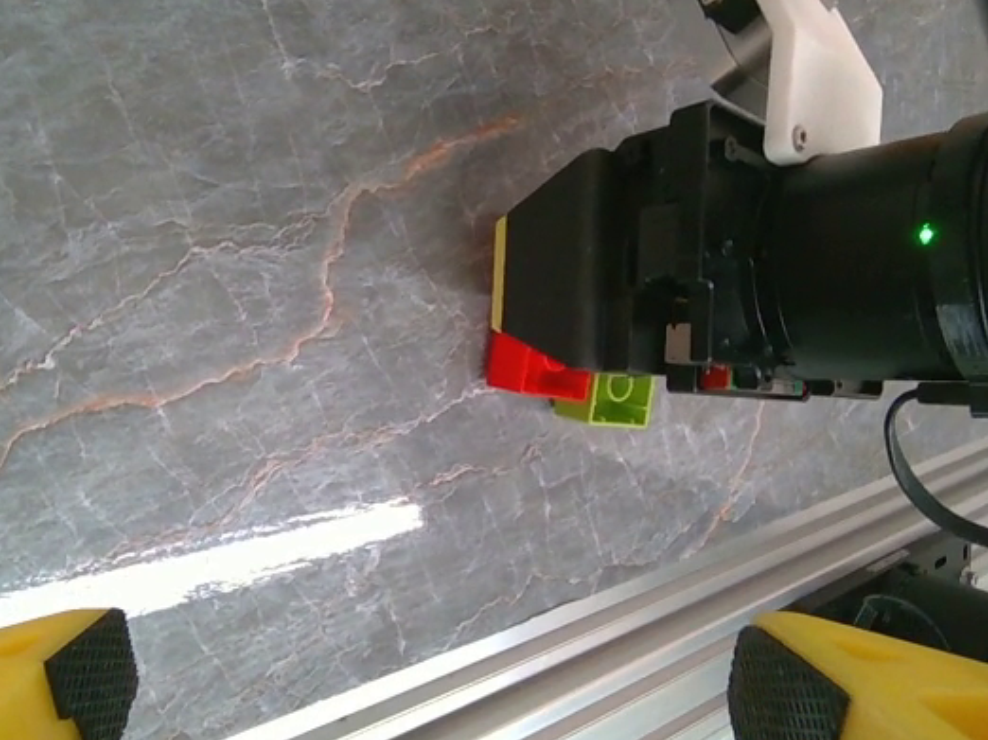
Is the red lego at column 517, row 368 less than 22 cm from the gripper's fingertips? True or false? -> True.
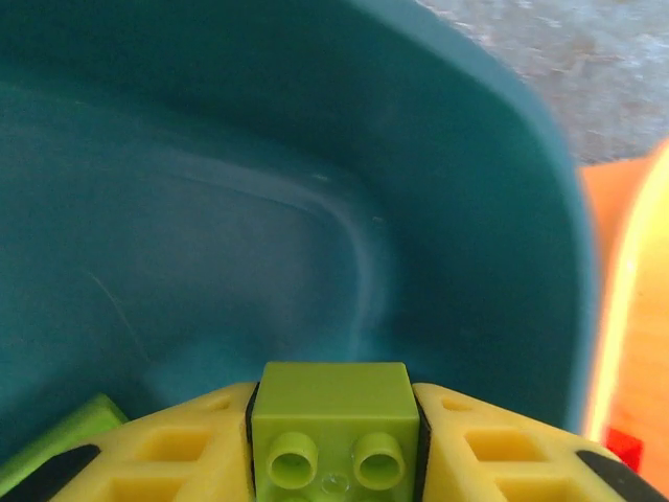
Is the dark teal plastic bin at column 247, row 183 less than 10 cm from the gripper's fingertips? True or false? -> True.
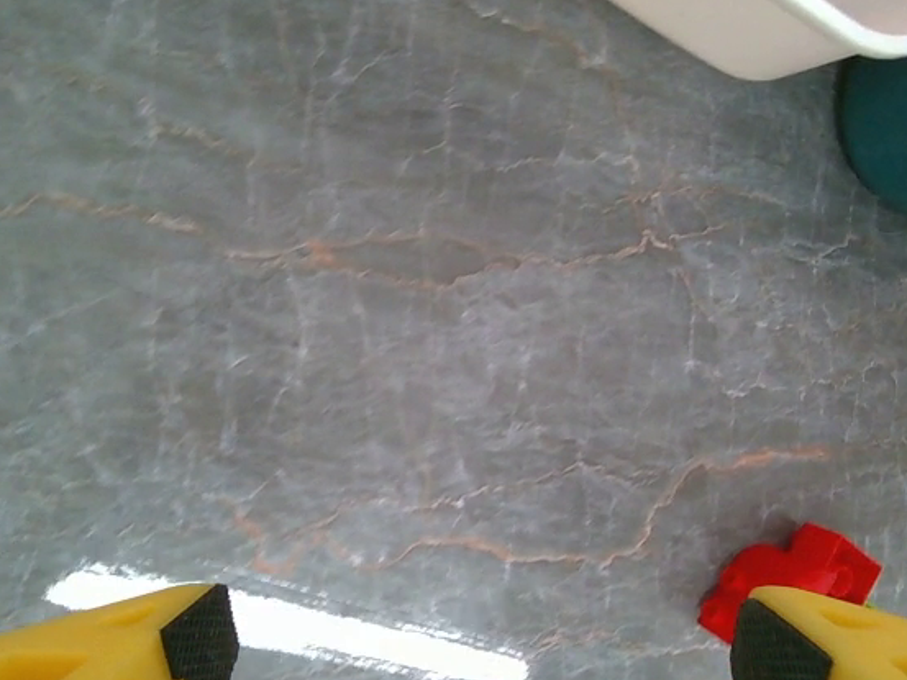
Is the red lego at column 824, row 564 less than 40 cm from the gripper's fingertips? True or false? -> True.
